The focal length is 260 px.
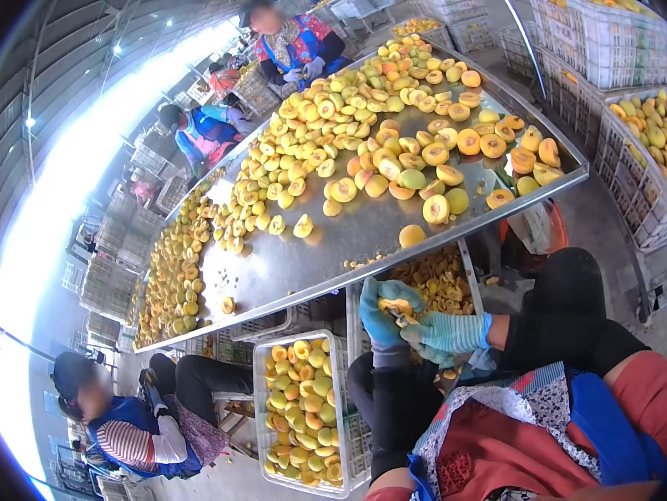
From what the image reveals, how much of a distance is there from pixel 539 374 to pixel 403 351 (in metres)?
0.220

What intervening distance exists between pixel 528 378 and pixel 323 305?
83.2 cm

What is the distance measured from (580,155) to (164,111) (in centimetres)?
251.2

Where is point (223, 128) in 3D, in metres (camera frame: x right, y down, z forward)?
(-0.831, -0.900, 1.640)

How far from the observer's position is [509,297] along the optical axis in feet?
2.250

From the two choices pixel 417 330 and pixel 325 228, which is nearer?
pixel 417 330

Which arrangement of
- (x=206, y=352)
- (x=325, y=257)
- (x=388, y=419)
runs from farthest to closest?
(x=206, y=352) → (x=325, y=257) → (x=388, y=419)

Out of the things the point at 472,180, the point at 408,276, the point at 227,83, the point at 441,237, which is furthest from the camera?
the point at 227,83

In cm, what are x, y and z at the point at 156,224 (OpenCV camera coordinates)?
(-171.4, -24.1, 203.9)

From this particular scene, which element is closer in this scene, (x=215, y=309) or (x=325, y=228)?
(x=325, y=228)

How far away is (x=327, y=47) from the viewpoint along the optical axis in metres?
1.127

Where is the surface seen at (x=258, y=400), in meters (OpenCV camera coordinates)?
(-0.265, 0.520, 0.756)

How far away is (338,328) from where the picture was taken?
1031 millimetres

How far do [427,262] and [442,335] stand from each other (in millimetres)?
475

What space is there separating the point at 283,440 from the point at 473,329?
2.350 feet

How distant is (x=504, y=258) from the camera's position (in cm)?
63.6

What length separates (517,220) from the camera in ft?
2.029

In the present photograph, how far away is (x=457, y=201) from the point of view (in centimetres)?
48.1

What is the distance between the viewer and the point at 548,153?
0.348 meters

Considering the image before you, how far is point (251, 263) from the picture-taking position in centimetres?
82.8

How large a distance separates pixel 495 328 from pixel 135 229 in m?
2.566

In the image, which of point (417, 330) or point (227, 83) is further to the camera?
point (227, 83)

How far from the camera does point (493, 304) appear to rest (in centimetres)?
70.2
